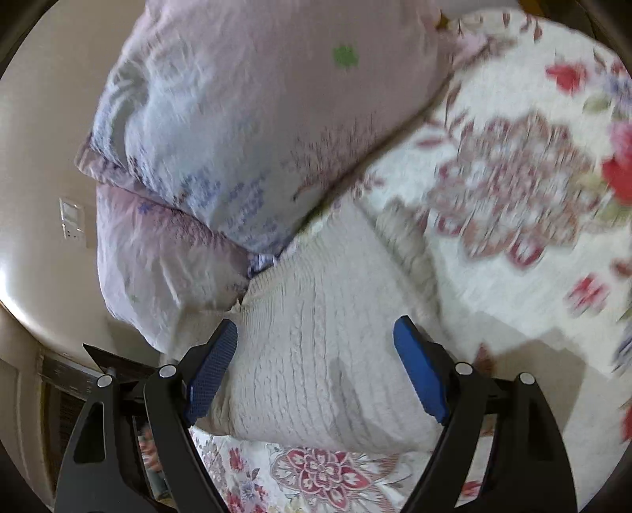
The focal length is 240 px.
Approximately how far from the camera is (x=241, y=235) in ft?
1.05

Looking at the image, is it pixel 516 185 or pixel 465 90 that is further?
pixel 465 90

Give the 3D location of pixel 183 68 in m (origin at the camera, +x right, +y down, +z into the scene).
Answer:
(-0.122, -0.172, 0.146)

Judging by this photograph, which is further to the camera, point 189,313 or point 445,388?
point 189,313

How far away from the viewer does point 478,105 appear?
14.7 cm

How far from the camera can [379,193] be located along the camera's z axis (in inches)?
8.64

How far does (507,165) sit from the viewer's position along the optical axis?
4.73 inches

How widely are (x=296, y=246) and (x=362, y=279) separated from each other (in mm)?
134

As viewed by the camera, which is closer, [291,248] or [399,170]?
[399,170]

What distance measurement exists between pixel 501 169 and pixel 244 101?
0.22 m

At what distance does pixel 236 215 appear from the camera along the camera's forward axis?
29.0cm

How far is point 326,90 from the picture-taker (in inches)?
7.07

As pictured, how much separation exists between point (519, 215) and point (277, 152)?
21.4 cm

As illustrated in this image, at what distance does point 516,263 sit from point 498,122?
11.5 centimetres

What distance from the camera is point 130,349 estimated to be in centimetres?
88.1

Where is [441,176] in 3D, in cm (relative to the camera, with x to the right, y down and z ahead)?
(9.9, -6.3, 16.7)

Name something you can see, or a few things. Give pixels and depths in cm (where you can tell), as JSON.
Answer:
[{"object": "cream knitted garment", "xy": [316, 348]}, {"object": "flowered bedspread", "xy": [513, 256], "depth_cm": 10.7}, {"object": "switch plate", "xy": [70, 224]}]

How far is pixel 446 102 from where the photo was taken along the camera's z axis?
0.583 feet
